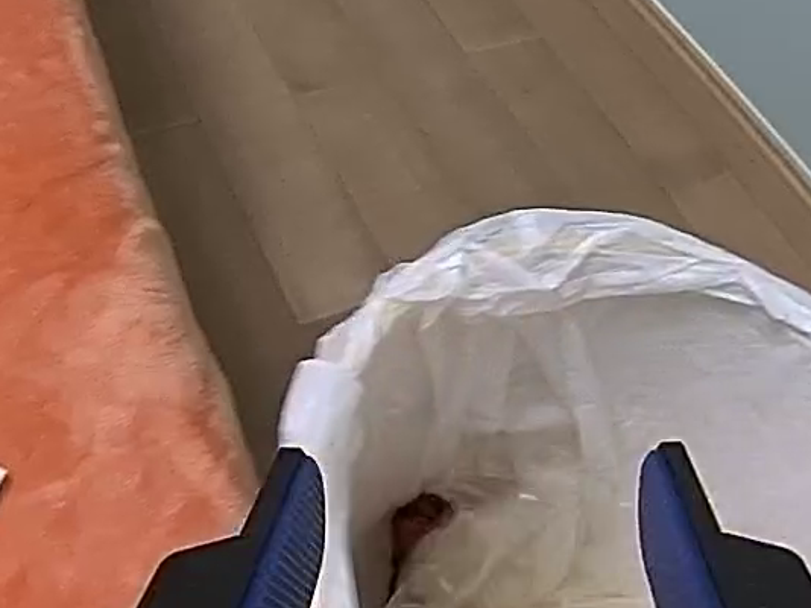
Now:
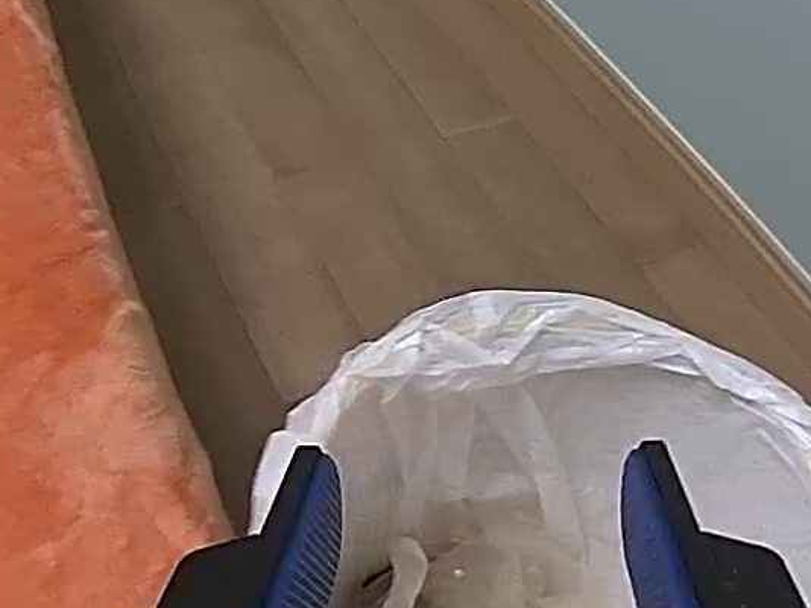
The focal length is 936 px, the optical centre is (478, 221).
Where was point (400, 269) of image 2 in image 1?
[421, 189]
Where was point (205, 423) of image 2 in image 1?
[224, 349]
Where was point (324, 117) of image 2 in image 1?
[343, 32]
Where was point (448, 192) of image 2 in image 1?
[471, 110]
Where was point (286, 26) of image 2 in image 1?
out of view
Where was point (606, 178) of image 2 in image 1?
[632, 99]
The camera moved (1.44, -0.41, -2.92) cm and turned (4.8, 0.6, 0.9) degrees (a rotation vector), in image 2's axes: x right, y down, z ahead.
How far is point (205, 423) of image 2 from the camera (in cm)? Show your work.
Match in image 1: (224, 349)
Lens distortion: too large to triangulate
Depth by eye: about 90.5 cm
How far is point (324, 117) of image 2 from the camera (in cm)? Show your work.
Match in image 1: (343, 32)
Lens distortion: small
Corrected for the turn = (343, 32) rotated by (-4.8, -0.6, -0.9) degrees = (333, 114)
Parallax in x = 333 - 324 = 9 px, too small to triangulate
Depth by eye: about 125.0 cm
